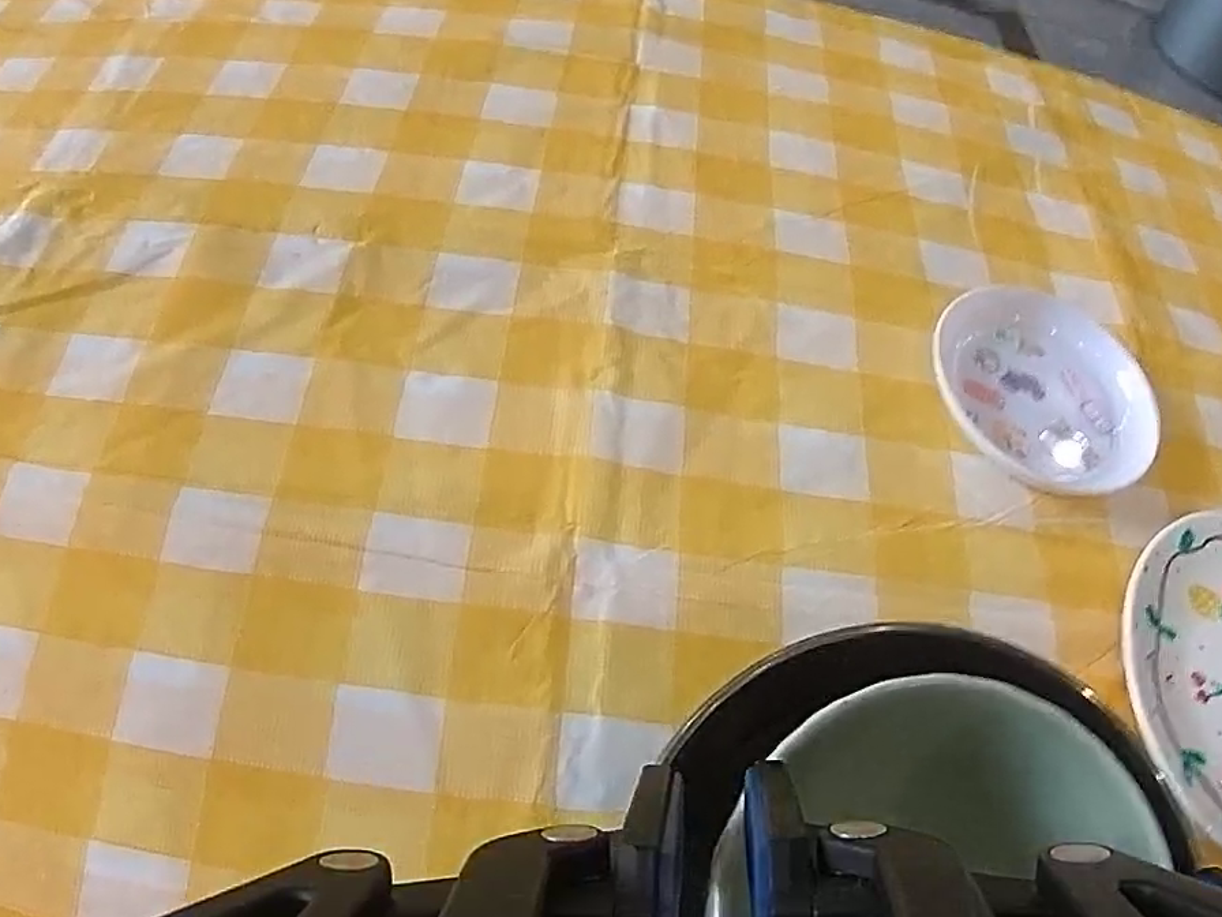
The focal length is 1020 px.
Query: Is it the green bowl or the white dish at column 1035, row 382 that's farther from the camera?
Result: the white dish
Query: What width must the gripper clear to close on the white dish at column 1035, row 382?
Result: 92 mm
